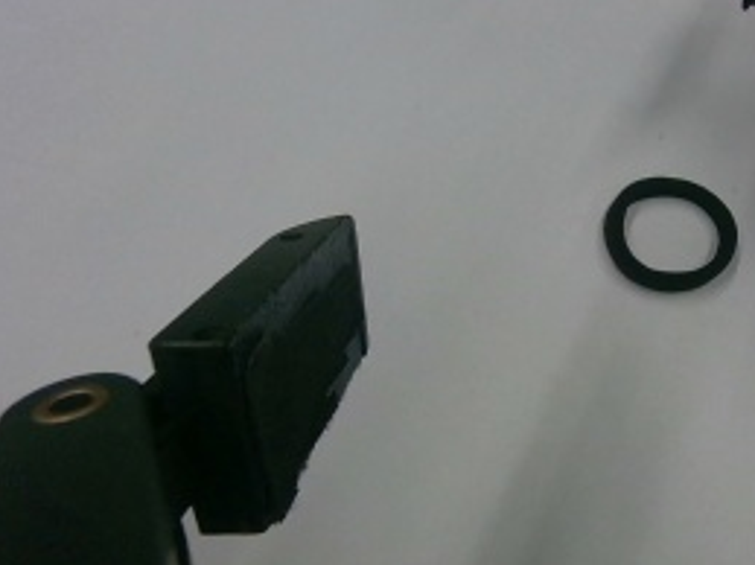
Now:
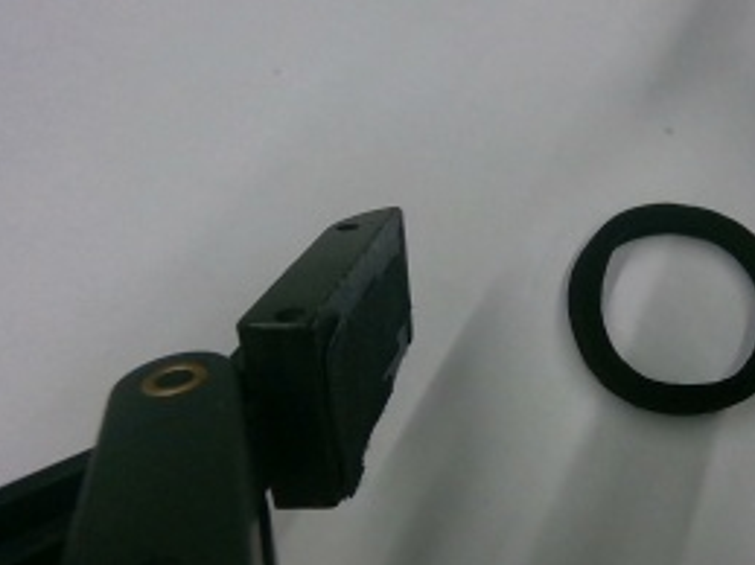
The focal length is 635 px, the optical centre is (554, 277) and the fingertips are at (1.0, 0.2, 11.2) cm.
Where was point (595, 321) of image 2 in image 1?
[624, 248]
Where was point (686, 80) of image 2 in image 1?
[670, 103]
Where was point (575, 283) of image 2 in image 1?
[609, 224]
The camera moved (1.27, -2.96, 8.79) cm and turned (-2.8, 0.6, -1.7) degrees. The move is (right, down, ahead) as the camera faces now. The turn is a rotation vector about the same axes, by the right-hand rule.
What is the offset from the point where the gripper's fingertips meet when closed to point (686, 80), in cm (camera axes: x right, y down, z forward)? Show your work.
Match in image 1: (670, 103)
Lens distortion: small, but there's too little parallax to triangulate reliably
Depth ~ 16.4 cm
Right of the camera = (x - centre x) * depth / focal length = (686 - 554) * 16.4 / 635 = 3.4 cm
Down from the camera = (y - centre y) * depth / focal length = (80 - 277) * 16.4 / 635 = -5.1 cm
From the fingertips = (right, down, depth) - fingertips = (3.4, -5.1, 16.4) - (1.0, 0.2, 11.2) = (2.4, -5.3, 5.2) cm
Is that point where the fingertips would close? no
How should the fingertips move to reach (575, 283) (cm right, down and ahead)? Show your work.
Match in image 1: (609, 224)
Lens distortion: small
With the camera's turn undone = (609, 224) rotated by (2.8, -0.6, 1.7) degrees = (605, 194)
Disparity in y = 194 - 283 = -89 px
Pixels from centre = 194 - 277 = -83 px
Depth = (focal length * move down - pixels from centre * move ahead) / disparity = (635 * (-2.96) - (-83) * 8.79) / (-89) = (-1879.6 - (-729.57)) / (-89) = -1150.03 / (-89) = 12.9 cm
Right of the camera = (x - centre x) * depth / focal length = (575 - 554) * 12.9 / 635 = 0.4 cm
Down from the camera = (y - centre y) * depth / focal length = (283 - 277) * 12.9 / 635 = 0.1 cm
From the fingertips = (right, down, depth) - fingertips = (0.4, 0.1, 12.9) - (1.0, 0.2, 11.2) = (-0.6, -0.1, 1.7) cm
Is that point where the fingertips would close? no
